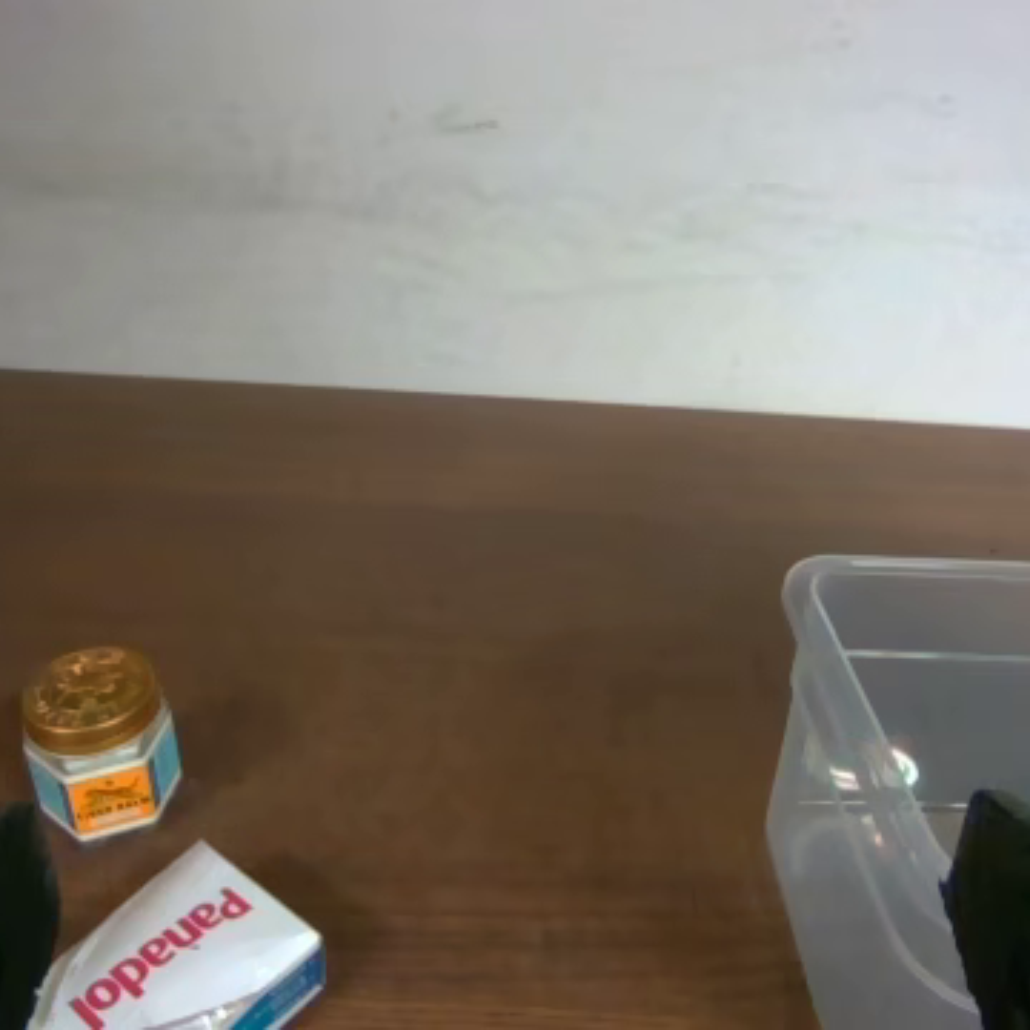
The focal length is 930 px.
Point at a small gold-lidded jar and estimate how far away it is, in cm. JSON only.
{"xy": [92, 702], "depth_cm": 27.6}
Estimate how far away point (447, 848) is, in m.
0.302
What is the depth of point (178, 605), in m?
0.404
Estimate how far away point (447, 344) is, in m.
0.618
